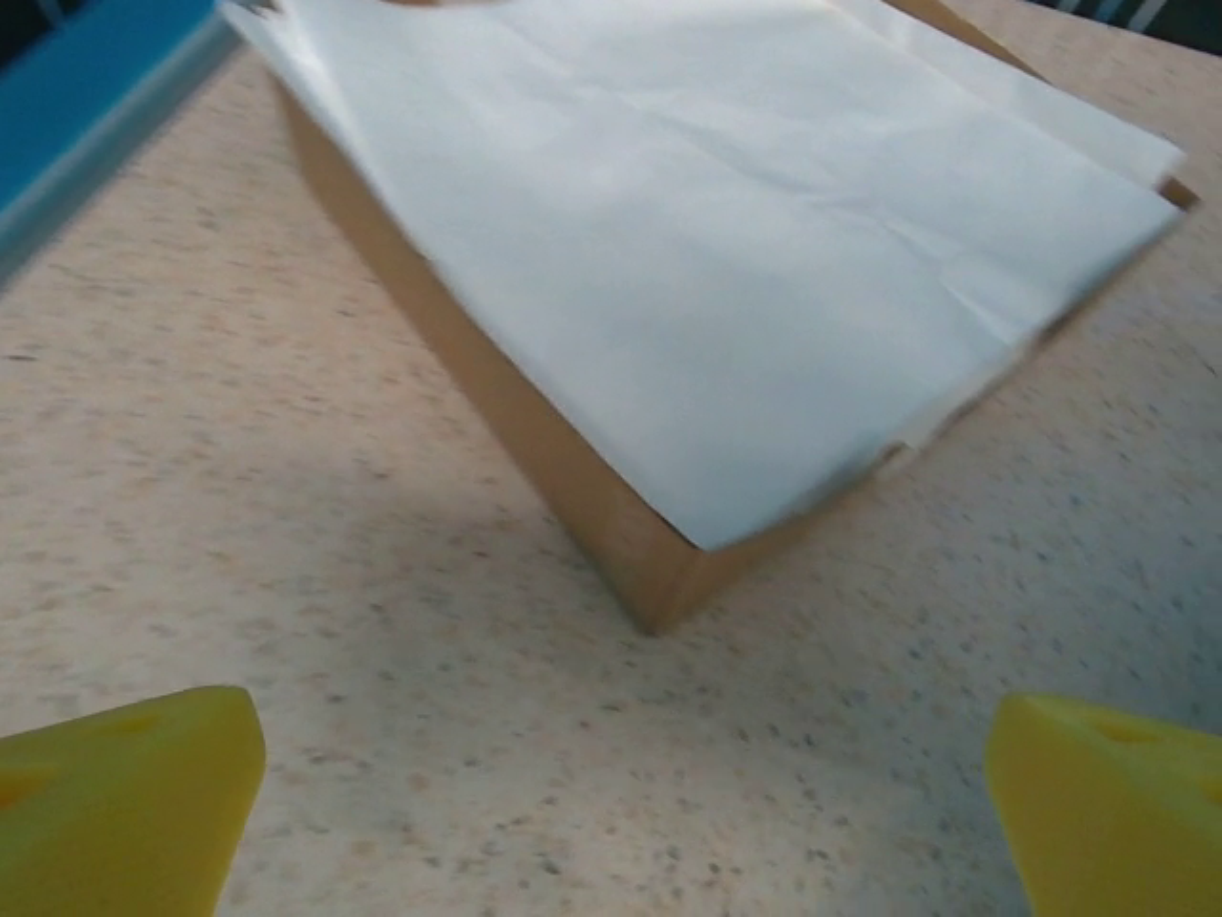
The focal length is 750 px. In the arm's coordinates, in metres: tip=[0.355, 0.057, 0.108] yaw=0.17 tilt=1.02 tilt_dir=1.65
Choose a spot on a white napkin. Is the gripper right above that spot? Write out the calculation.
White napkin: at (760, 230)
Spot straight below the gripper: (565, 808)
Gap right in the picture ≈ 0.046 m
Gap up in the picture ≈ 0.147 m
Picture right, in the arm's axes = (cos(yaw), sin(yaw)) = (cos(0.17), sin(0.17)) = (0.986, 0.169)
Picture up, in the arm's axes = (-sin(yaw), cos(yaw)) = (-0.169, 0.986)
Move = gap right × picture right + gap up × picture up = 0.046 × (0.986, 0.169) + 0.147 × (-0.169, 0.986) = (0.021, 0.153) m
Target = tip + move = (0.355, 0.057) + (0.021, 0.153) = (0.376, 0.210) m
Length of the move = √(0.021² + 0.153²) = 0.154 m
Lined up (within 0.02 m)? 0.154 ≥ 0.02, so no
